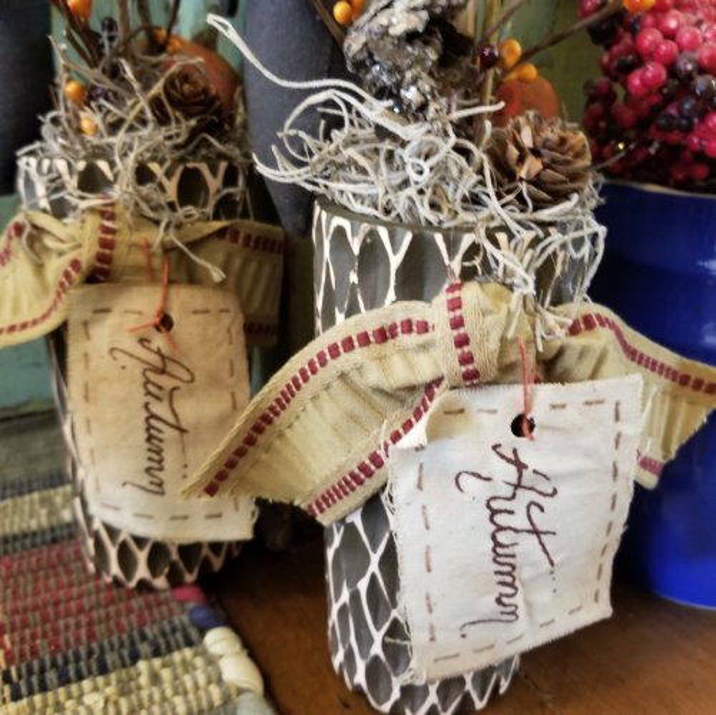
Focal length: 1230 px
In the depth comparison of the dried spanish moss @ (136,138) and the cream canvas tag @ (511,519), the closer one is the cream canvas tag.
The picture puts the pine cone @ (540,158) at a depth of 0.375 m.
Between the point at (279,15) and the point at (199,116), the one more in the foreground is the point at (279,15).
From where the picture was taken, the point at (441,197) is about 0.376 m away.
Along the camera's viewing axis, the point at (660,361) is 0.426 m out.
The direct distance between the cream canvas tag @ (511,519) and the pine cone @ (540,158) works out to 0.111 m.
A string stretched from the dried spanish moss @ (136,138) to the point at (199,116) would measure 0.029 m.
